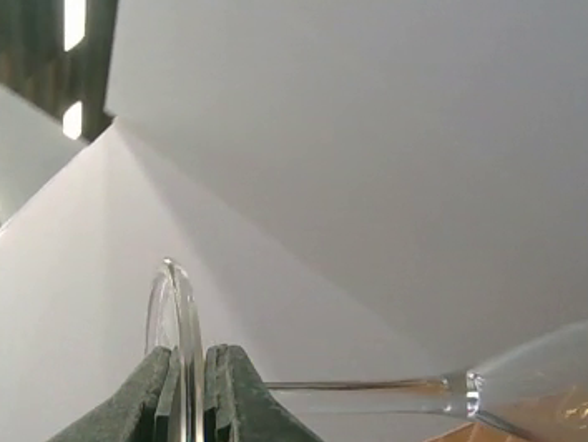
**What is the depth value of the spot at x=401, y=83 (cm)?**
76.6 cm.

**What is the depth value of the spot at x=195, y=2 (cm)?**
85.4 cm.

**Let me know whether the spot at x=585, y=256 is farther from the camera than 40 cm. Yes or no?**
Yes.

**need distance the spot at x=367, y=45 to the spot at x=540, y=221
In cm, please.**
28.4 cm.

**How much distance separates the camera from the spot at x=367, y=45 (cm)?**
75.4 cm.

